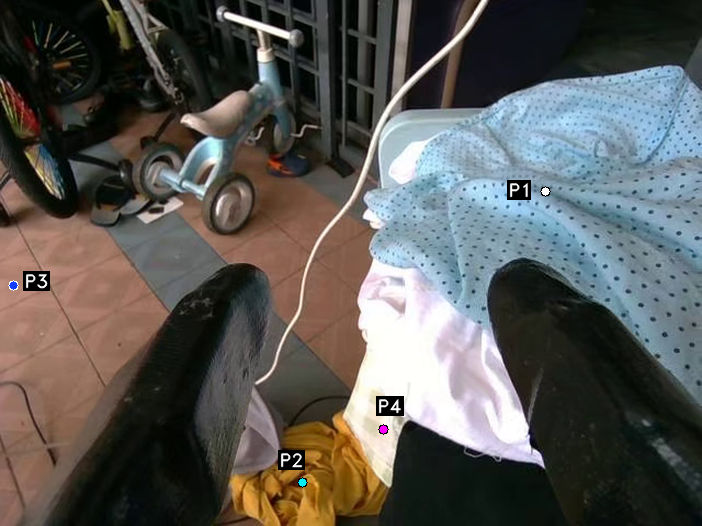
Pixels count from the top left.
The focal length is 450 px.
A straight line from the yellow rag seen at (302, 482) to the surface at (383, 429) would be 507 mm long.
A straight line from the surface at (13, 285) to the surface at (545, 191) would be 1244 mm long.
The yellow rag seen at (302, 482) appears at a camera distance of 732 mm.
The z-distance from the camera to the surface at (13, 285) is 1057 mm.
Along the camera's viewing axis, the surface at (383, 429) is 305 mm out.
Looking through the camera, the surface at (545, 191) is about 235 mm away.
